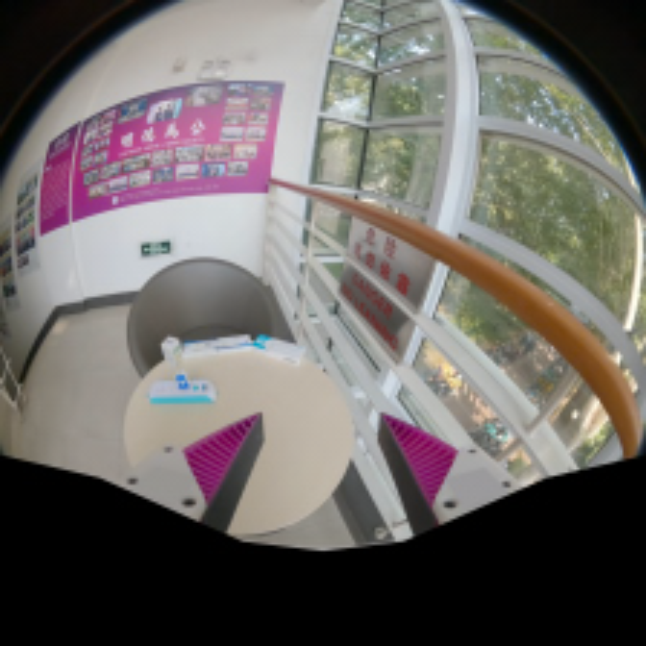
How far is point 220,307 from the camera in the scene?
130.3cm

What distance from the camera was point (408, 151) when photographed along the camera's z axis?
176.3cm

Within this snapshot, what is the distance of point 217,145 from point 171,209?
0.727 metres

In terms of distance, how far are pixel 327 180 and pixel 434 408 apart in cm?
251.5

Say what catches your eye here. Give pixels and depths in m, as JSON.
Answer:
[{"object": "charger", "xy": [183, 382], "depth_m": 0.543}, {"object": "curved wooden handrail", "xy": [491, 275], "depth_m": 0.337}, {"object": "round pale bench", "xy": [304, 434], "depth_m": 0.549}]

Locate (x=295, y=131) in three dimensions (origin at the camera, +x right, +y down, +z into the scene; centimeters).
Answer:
(-26.1, -179.3, 185.6)

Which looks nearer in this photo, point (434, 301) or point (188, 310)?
point (188, 310)

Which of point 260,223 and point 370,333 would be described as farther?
point 260,223

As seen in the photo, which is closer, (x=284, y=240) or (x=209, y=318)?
(x=209, y=318)

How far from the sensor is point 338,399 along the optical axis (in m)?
0.654

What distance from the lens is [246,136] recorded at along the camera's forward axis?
173.3 centimetres

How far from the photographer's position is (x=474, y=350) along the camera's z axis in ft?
4.989

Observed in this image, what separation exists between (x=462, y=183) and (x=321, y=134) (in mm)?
1597

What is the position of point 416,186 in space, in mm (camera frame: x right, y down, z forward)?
(783, -1141, 1793)

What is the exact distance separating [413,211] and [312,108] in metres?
1.427

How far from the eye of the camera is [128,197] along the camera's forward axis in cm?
158.0

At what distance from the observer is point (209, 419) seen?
533mm

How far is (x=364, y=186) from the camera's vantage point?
8.055 ft
